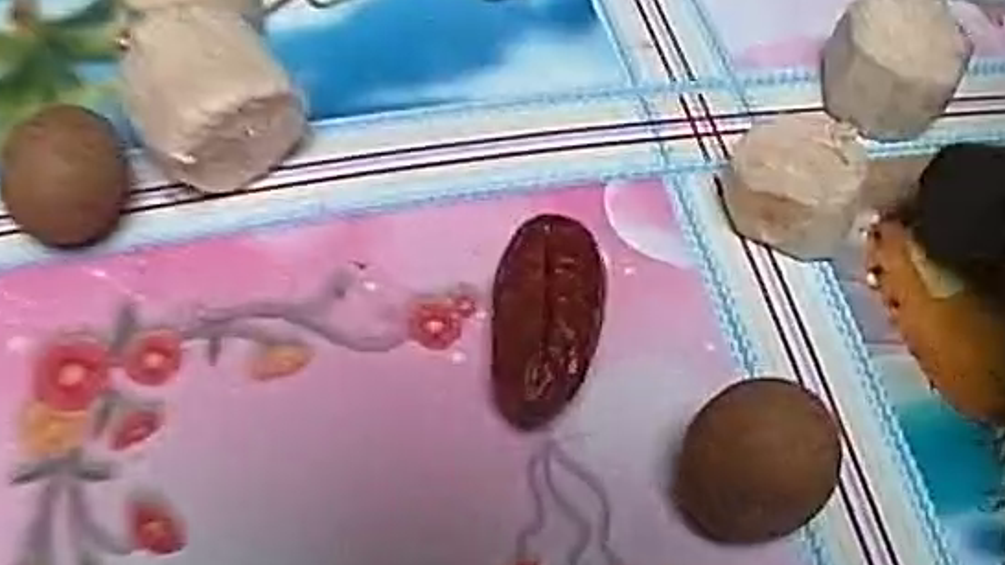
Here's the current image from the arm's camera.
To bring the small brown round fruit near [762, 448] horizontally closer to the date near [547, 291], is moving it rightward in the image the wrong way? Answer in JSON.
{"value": "yes"}
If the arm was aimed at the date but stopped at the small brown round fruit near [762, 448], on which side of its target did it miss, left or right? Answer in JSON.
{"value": "right"}
